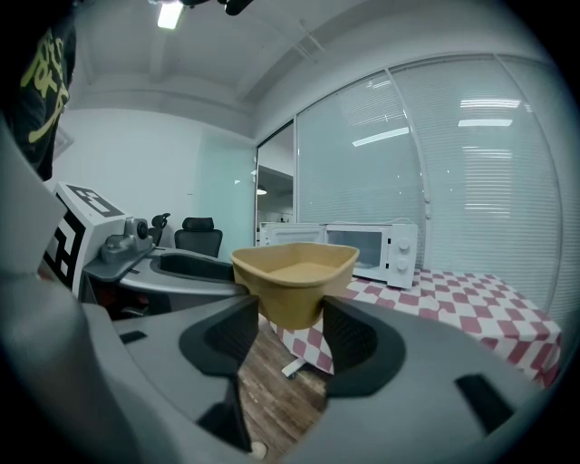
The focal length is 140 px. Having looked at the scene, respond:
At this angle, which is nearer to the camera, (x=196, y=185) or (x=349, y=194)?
(x=349, y=194)

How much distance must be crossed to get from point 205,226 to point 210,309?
1.527m

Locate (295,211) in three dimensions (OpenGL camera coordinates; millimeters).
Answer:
(59, 194, -1350)

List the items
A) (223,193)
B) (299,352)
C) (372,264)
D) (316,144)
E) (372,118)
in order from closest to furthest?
(299,352), (372,264), (372,118), (316,144), (223,193)

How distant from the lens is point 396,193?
72.3 cm

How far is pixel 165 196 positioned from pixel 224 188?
2.442ft

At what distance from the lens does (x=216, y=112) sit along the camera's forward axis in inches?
61.03

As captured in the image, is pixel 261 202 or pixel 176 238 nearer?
pixel 176 238

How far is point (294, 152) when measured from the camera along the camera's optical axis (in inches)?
53.20

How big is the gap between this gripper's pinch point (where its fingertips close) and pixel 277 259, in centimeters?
10.3

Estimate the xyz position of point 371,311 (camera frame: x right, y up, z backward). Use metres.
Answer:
(0.050, -0.050, -0.070)

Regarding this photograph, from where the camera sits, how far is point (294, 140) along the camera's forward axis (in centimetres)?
133.3

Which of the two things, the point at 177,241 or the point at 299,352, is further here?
the point at 177,241

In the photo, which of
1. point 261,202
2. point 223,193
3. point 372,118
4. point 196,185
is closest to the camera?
point 372,118

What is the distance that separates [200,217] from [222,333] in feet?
5.960

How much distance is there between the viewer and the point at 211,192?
159.5 cm

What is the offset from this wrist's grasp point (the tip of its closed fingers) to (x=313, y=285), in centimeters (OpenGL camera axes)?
(2.5, 1.1, 0.4)

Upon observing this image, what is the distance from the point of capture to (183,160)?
1.321 metres

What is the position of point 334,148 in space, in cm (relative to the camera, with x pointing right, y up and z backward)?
(37.9, 70.2, -102.5)

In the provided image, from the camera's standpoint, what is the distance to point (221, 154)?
1642mm

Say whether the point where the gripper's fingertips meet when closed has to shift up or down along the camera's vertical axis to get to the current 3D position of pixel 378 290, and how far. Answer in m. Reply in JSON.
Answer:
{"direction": "down", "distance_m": 0.174}

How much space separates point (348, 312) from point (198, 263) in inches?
6.41

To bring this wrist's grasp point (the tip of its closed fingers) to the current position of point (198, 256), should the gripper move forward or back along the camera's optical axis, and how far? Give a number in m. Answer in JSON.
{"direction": "forward", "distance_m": 0.042}

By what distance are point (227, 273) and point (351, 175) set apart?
1.063m

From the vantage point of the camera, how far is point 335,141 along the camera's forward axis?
39.80 inches

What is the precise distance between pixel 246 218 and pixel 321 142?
1.390 metres

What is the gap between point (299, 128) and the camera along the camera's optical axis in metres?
1.305
